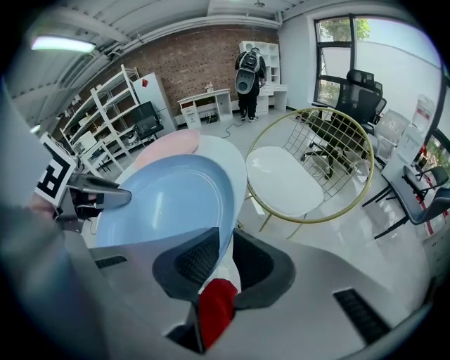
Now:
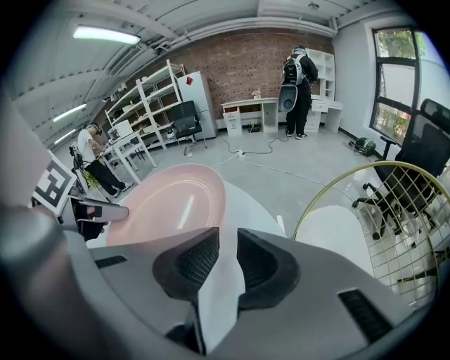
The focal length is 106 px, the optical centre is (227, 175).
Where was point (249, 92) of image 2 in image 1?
[203, 86]
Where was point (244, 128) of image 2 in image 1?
[202, 120]
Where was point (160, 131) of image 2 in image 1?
[121, 137]
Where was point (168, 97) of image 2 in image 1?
[123, 102]
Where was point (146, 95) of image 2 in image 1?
[102, 104]
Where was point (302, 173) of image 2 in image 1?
[257, 146]
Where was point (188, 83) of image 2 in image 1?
[144, 85]
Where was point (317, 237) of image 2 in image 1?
[259, 163]
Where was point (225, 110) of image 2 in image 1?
[182, 106]
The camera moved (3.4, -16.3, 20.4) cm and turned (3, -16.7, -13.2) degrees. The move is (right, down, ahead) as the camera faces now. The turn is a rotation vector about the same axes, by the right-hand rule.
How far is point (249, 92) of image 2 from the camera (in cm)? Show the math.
In image 1: (203, 86)
Lens distortion: too large to triangulate
Estimated depth ≈ 204.7 cm
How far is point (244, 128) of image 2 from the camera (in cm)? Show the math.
In image 1: (202, 120)
Lens distortion: small
With the camera's turn undone = (202, 120) rotated by (-3, 16.7, 13.2) degrees = (245, 127)
Disparity in x = 245 − 244 = 1 px, too small to triangulate
Estimated depth ≈ 253.8 cm
